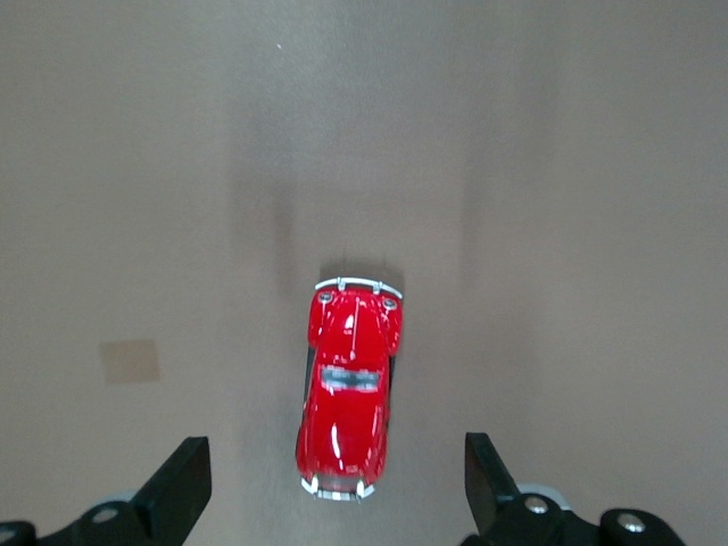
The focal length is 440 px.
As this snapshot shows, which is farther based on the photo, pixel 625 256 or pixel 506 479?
pixel 625 256

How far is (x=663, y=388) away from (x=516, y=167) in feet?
0.479

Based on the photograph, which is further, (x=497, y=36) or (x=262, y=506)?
(x=262, y=506)

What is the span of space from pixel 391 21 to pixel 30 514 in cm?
32.1

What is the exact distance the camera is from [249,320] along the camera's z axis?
22.8 cm

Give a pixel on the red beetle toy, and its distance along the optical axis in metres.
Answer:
(347, 388), 0.200 metres

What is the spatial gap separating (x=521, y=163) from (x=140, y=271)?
0.200 metres

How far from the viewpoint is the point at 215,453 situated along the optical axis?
0.238 metres

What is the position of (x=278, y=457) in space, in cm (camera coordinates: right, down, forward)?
(-4.9, 9.8, 23.9)

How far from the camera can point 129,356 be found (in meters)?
0.229

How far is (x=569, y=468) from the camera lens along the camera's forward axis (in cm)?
24.4

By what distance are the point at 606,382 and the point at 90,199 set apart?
0.285 meters

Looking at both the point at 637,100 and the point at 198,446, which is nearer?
the point at 198,446

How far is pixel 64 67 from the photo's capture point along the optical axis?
20.8cm

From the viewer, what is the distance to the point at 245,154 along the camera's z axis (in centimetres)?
21.6

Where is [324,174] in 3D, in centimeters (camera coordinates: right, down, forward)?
(-2.1, -5.1, 21.8)

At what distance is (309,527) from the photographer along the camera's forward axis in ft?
0.806

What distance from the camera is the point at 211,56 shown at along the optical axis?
0.209 m
